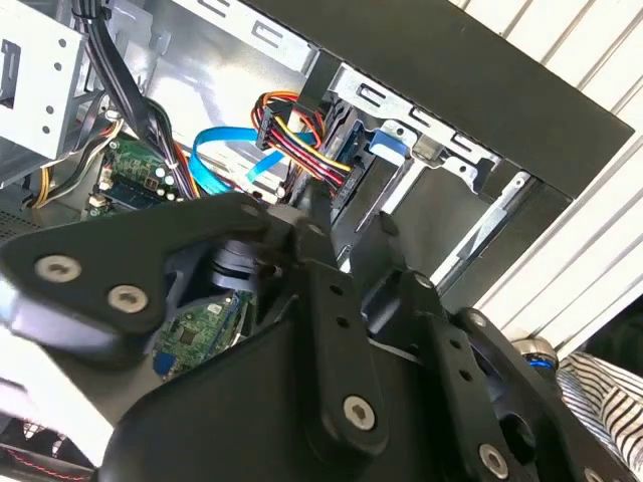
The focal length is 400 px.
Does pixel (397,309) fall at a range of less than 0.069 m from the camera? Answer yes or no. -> No
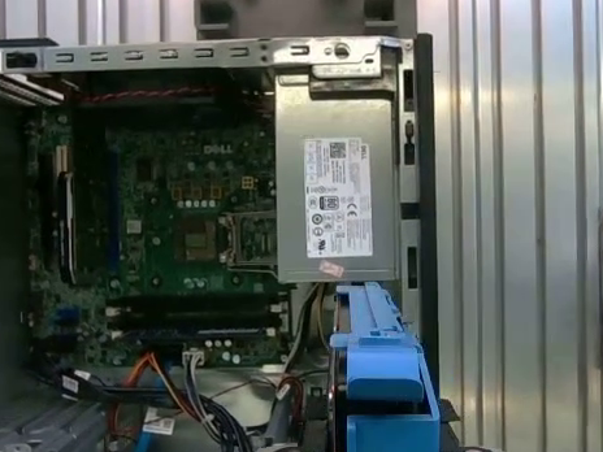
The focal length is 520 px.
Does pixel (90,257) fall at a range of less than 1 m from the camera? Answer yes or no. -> Yes
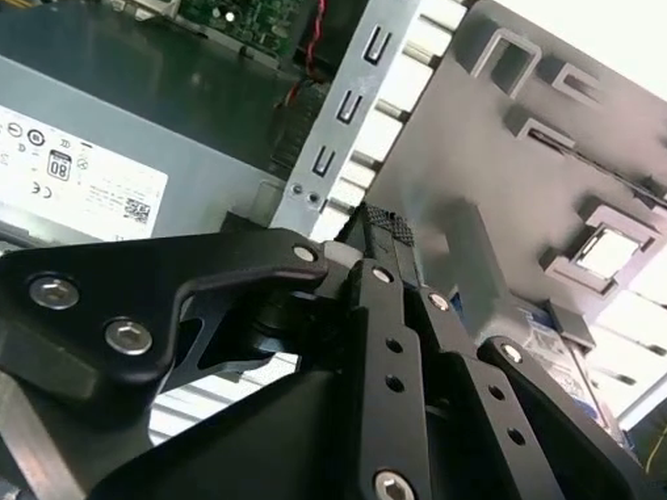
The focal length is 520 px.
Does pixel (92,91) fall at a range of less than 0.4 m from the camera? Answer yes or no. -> Yes
